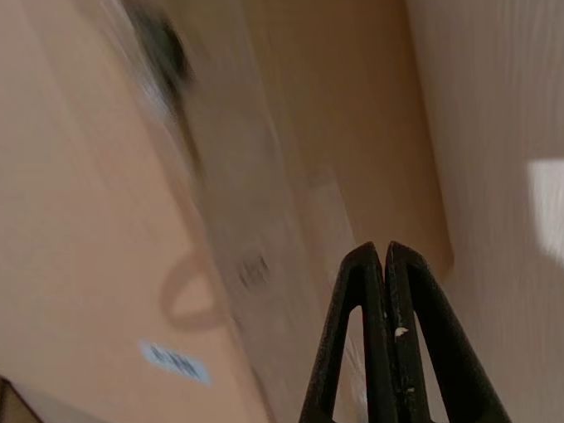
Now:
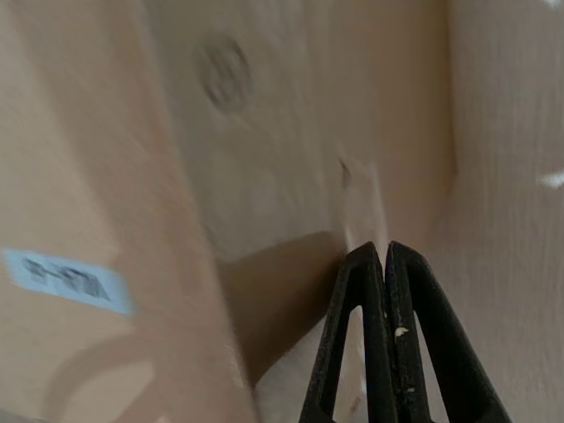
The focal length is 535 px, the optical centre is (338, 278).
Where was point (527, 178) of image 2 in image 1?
[506, 264]
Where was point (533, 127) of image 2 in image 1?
[505, 228]
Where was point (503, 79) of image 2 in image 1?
[479, 195]
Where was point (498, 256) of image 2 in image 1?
[494, 321]
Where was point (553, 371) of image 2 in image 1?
[551, 414]
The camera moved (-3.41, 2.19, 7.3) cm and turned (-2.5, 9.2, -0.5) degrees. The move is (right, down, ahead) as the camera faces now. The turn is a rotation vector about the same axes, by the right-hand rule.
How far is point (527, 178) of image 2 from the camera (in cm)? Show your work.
In image 1: (506, 264)
Lens distortion: small
Without the rotation = (506, 264) rotated by (2.5, -9.2, 0.5) degrees = (416, 243)
Parallax in x = 416 - 527 = -111 px
Pixels from centre = 416 - 338 = 78 px
Depth = (focal length * move right - pixels from centre * move ahead) / parallax = (535 * (-3.41) - 78 * 7.3) / (-111) = (-1824.35 - 569.4) / (-111) = -2393.75 / (-111) = 21.6 cm
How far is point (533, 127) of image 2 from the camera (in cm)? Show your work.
In image 1: (505, 228)
Lens distortion: small
Without the rotation = (505, 228) rotated by (2.5, -9.2, 0.5) degrees = (416, 208)
Parallax in x = 416 - 533 = -117 px
Pixels from centre = 416 - 338 = 78 px
Depth = (focal length * move right - pixels from centre * move ahead) / parallax = (535 * (-3.41) - 78 * 7.3) / (-117) = (-1824.35 - 569.4) / (-117) = -2393.75 / (-117) = 20.5 cm
